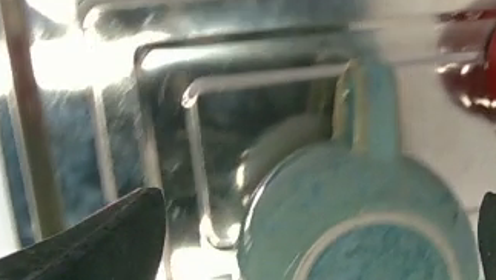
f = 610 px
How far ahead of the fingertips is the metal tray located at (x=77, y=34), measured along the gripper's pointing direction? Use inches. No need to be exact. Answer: Approx. 5 in.
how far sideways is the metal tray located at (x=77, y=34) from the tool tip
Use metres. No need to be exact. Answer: 0.12 m left.
